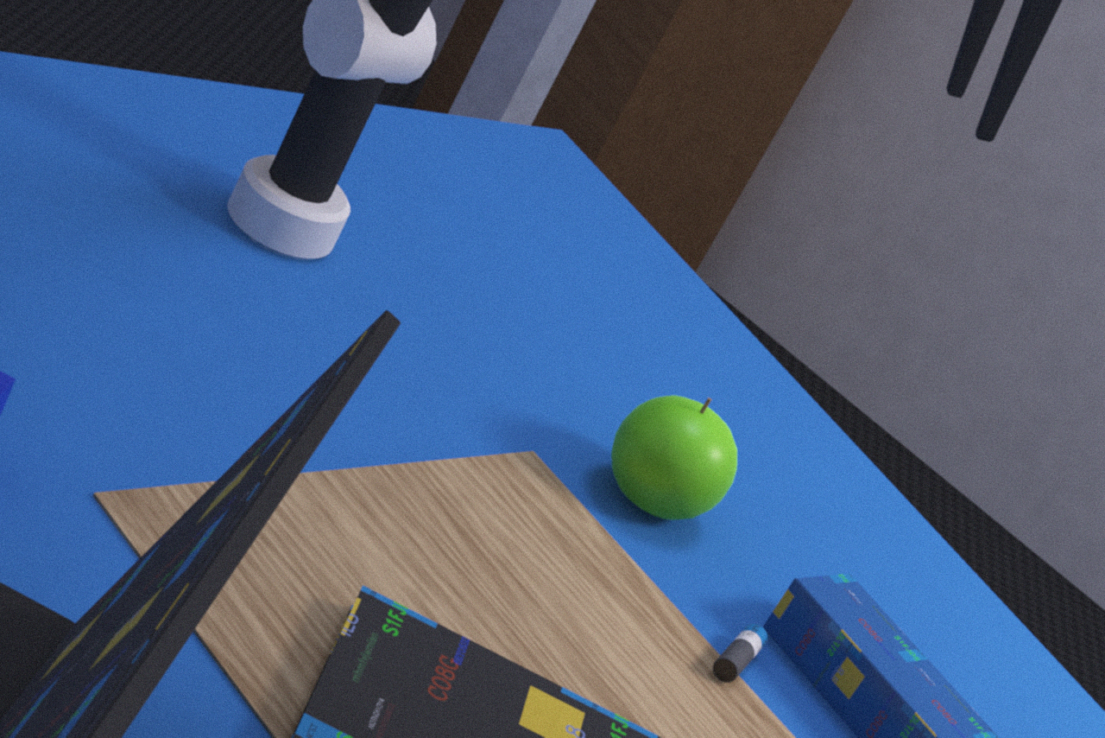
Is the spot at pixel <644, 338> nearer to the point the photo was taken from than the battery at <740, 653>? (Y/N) N
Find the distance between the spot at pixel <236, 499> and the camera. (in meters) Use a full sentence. Along the camera's viewing axis, the spot at pixel <236, 499> is 0.75 m out.
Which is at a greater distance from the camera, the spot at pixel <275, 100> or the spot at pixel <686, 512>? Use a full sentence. Of the two, the spot at pixel <275, 100> and the spot at pixel <686, 512>, the farther is the spot at pixel <275, 100>.
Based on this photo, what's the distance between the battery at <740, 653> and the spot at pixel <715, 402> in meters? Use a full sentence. Taking depth into account, the battery at <740, 653> and the spot at pixel <715, 402> are 0.30 m apart.
